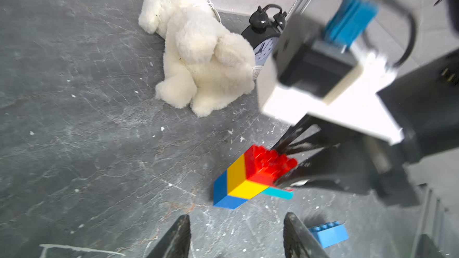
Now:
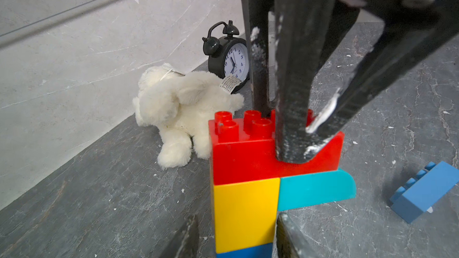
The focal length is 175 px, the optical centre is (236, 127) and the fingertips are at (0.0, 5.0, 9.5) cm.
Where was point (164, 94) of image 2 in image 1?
[212, 38]
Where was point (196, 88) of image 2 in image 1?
[238, 57]
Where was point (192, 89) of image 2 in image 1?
[235, 55]
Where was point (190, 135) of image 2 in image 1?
[196, 85]
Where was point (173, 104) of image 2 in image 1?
[212, 53]
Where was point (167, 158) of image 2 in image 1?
[171, 93]
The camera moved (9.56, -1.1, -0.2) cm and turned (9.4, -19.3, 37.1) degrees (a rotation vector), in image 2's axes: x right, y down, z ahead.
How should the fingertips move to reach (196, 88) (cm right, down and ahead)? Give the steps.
In image 1: (238, 57)
Lens distortion: small
Corrected for the turn = (238, 57) rotated by (-9.4, 19.3, -37.1) degrees = (260, 80)
Disparity in x = 260 − 196 = 64 px
Pixels from centre = 260 − 236 = 24 px
Depth = (focal length × move right − pixels from centre × move ahead) / disparity = (175 × 9.56 − 24 × (-0.2)) / 64 = (1673 − (-4.8)) / 64 = 1677.8 / 64 = 26.2 cm
Right of the camera ≈ -6.1 cm
Down from the camera ≈ -5.3 cm
From the fingertips = (right, down, depth) − fingertips = (-6.1, -5.3, 26.2) − (0.0, 5.0, 9.5) = (-6.1, -10.3, 16.7) cm
Between the fingers? no
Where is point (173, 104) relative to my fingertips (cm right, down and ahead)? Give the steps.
In image 1: (212, 53)
Lens distortion: small
Corrected for the turn = (212, 53) rotated by (-9.4, 19.3, -37.1) degrees = (239, 94)
Disparity in x = 239 − 173 = 66 px
Pixels from centre = 239 − 236 = 3 px
Depth = (focal length × move right − pixels from centre × move ahead) / disparity = (175 × 9.56 − 3 × (-0.2)) / 66 = (1673 − (-0.6)) / 66 = 1673.6 / 66 = 25.4 cm
Right of the camera ≈ -9.1 cm
Down from the camera ≈ -3.0 cm
From the fingertips = (right, down, depth) − fingertips = (-9.1, -3.0, 25.4) − (0.0, 5.0, 9.5) = (-9.1, -8.0, 15.9) cm
Between the fingers? no
